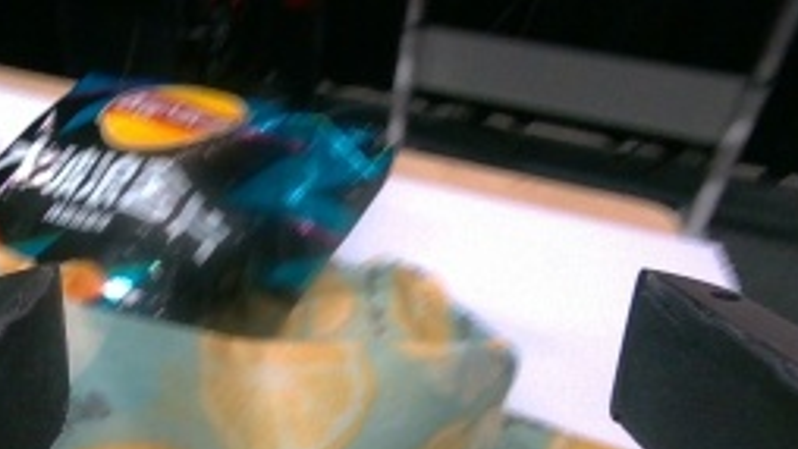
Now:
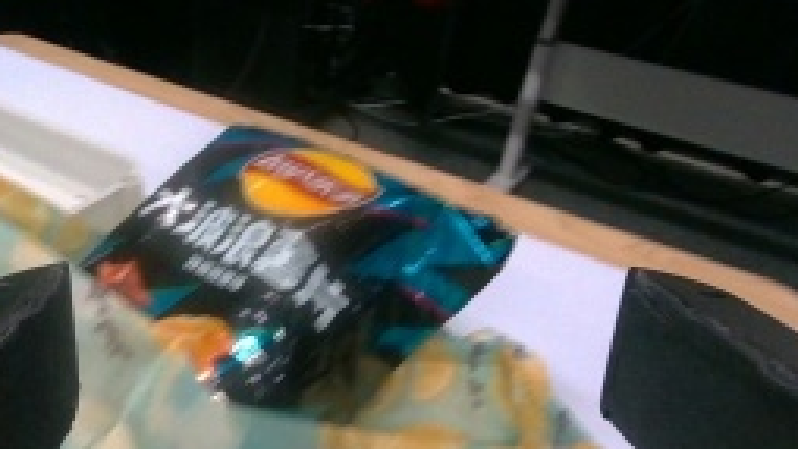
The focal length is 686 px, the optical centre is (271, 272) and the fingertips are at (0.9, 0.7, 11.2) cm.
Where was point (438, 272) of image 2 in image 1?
[322, 197]
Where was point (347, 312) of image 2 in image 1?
[229, 243]
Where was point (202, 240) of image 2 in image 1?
[63, 187]
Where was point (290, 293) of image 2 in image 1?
[163, 225]
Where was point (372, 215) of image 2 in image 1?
[244, 139]
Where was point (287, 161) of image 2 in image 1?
[150, 97]
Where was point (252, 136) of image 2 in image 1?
[111, 80]
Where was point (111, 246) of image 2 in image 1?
out of view
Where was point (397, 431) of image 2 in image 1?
[291, 339]
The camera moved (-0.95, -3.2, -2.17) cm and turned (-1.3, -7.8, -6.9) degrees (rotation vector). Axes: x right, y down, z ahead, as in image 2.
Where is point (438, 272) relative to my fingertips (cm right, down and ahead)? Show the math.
Match in image 1: (322, 197)
Lens distortion: small
With the camera's turn undone = (322, 197) rotated by (1.3, 7.8, 6.9) degrees = (427, 192)
Disparity in y = 192 - 272 = -80 px
Pixels from centre = 192 - 272 = -80 px
Depth = (focal length * move down - pixels from centre * move ahead) / disparity = (686 * (-3.2) - (-80) * (-2.17)) / (-80) = (-2195.2 - 173.6) / (-80) = -2368.8 / (-80) = 29.6 cm
Right of the camera = (x - centre x) * depth / focal length = (438 - 271) * 29.6 / 686 = 7.2 cm
Down from the camera = (y - centre y) * depth / focal length = (272 - 272) * 29.6 / 686 = 0.0 cm
From the fingertips = (right, down, depth) - fingertips = (7.2, 0.0, 29.6) - (0.9, 0.7, 11.2) = (6.3, -0.7, 18.4) cm
Is that point where the fingertips would close? no
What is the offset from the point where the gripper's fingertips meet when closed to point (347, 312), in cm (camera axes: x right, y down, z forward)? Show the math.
Match in image 1: (229, 243)
Lens distortion: small
With the camera's turn undone = (229, 243) rotated by (1.3, 7.8, 6.9) degrees = (327, 228)
Disparity in y = 228 - 312 = -84 px
Pixels from centre = 228 - 272 = -44 px
Depth = (focal length * move down - pixels from centre * move ahead) / disparity = (686 * (-3.2) - (-44) * (-2.17)) / (-84) = (-2195.2 - 95.48) / (-84) = -2290.68 / (-84) = 27.3 cm
Right of the camera = (x - centre x) * depth / focal length = (347 - 271) * 27.3 / 686 = 3.0 cm
Down from the camera = (y - centre y) * depth / focal length = (312 - 272) * 27.3 / 686 = 1.6 cm
From the fingertips = (right, down, depth) - fingertips = (3.0, 1.6, 27.3) - (0.9, 0.7, 11.2) = (2.1, 0.9, 16.1) cm
Is that point where the fingertips would close? no
